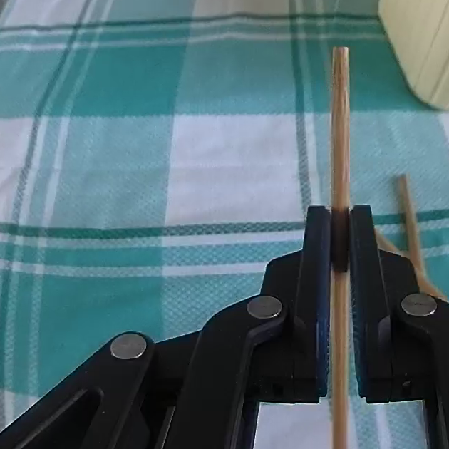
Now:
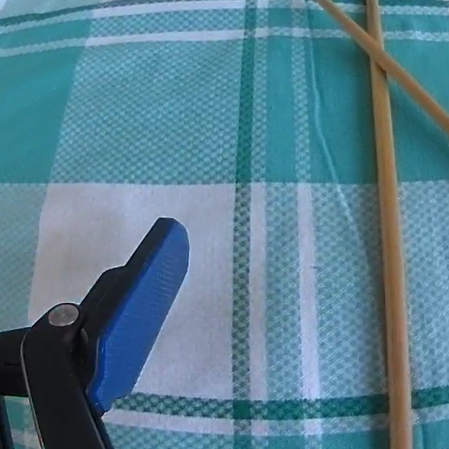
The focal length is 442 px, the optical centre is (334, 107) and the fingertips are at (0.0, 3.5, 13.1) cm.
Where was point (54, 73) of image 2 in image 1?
[139, 304]
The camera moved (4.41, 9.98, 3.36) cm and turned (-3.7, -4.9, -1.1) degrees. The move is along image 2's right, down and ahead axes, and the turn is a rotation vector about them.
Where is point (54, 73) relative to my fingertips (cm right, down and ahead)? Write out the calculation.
Match in image 1: (139, 304)
Lens distortion: too large to triangulate
Depth by eye ≈ 17.0 cm
Right of the camera ≈ -12.7 cm
Down from the camera ≈ -1.6 cm
Offset = (right, down, depth) - fingertips = (-12.7, -1.6, 17.0) - (0.0, 3.5, 13.1) = (-12.7, -5.1, 3.9) cm
Would closing now pinch that exact spot? no
